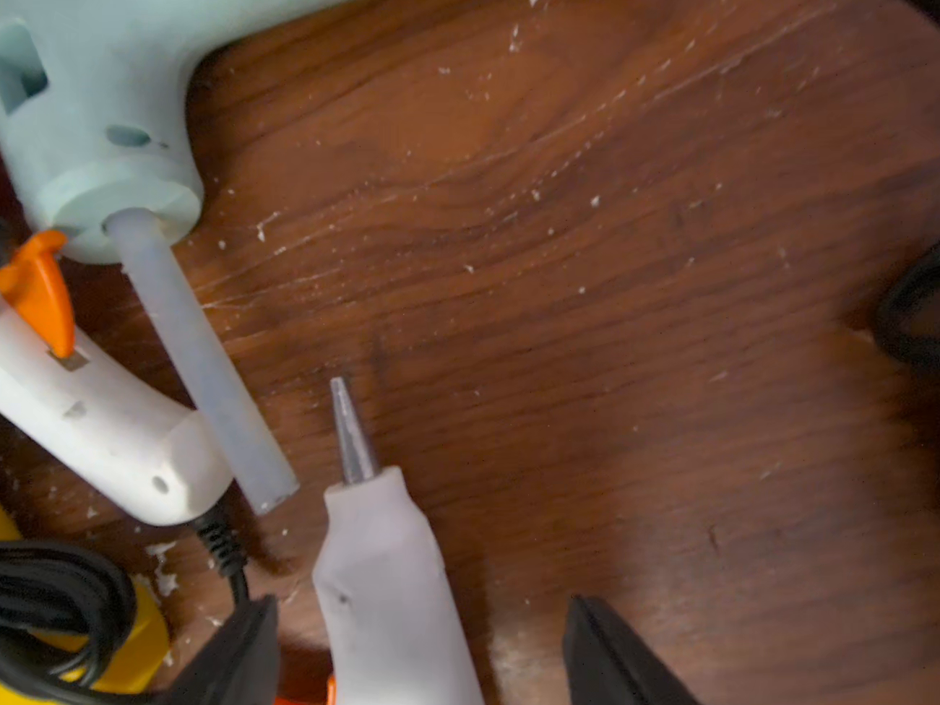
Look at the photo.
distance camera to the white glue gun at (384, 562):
0.113 m
